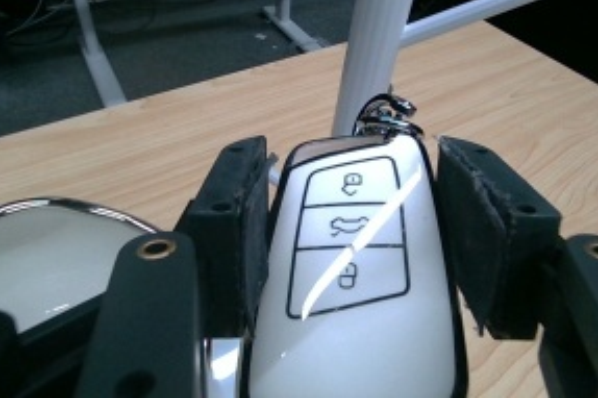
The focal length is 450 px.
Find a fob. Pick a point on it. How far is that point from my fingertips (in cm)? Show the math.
Where the fingertips would meet: pixel (347, 178), depth ≈ 11.4 cm
Fob: pixel (353, 338), depth ≈ 7.8 cm
Forward = object depth - fingertip depth = 7.8 - 11.4 = -3.6 cm
Right of the fingertips ≈ -0.2 cm
Down from the fingertips ≈ 2.5 cm
Straight-line distance = √(forward² + right² + down²) = √((-3.6)² + (-0.2)² + 2.5²) = 4.4 cm
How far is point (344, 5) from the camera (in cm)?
216.7
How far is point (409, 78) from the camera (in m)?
0.503
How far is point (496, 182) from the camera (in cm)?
8.3
